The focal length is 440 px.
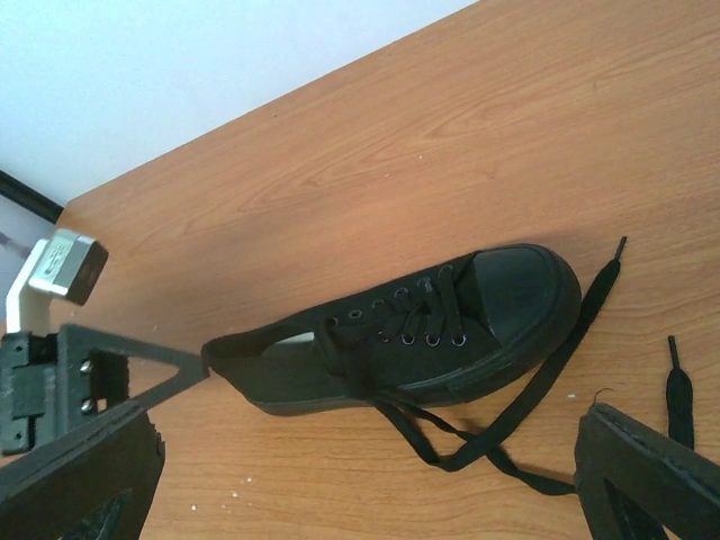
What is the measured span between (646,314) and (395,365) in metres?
0.148

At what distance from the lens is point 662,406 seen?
0.227 metres

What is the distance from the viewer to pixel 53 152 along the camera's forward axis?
29.28 inches

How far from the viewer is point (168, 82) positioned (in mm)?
608

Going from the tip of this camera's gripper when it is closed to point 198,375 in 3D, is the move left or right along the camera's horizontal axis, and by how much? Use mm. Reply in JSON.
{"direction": "left", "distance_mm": 102}

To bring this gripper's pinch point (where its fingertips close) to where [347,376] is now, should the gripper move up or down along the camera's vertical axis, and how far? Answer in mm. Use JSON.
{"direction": "down", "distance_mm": 33}

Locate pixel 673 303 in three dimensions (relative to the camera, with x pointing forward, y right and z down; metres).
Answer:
(0.248, 0.178, 0.019)

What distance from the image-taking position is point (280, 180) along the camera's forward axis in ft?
1.680

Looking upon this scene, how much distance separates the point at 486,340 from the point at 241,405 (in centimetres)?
22.3

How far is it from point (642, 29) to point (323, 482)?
16.93 inches

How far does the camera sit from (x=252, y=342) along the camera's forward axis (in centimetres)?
33.3

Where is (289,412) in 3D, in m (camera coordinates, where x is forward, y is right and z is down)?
(0.326, -0.053, 0.106)

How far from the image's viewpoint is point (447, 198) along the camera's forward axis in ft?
1.217

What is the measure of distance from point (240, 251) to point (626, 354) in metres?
0.372

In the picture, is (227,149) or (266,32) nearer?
(266,32)

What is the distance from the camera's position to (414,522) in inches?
10.15

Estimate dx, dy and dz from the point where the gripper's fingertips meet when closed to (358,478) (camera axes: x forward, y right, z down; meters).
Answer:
(0.193, -0.003, 0.104)

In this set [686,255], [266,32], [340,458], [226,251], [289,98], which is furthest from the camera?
[289,98]

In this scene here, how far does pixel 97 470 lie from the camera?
7.3 cm

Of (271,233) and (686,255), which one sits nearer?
(686,255)

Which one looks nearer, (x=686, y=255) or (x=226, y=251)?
(x=686, y=255)

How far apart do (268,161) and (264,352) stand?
293 millimetres

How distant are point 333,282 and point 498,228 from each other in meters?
0.146

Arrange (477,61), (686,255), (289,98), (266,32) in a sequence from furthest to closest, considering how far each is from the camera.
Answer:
(289,98) → (266,32) → (477,61) → (686,255)

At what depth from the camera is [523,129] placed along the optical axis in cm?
36.6

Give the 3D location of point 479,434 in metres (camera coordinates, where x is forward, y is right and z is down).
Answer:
(0.264, 0.072, 0.100)

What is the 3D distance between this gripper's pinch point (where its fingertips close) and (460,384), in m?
0.174
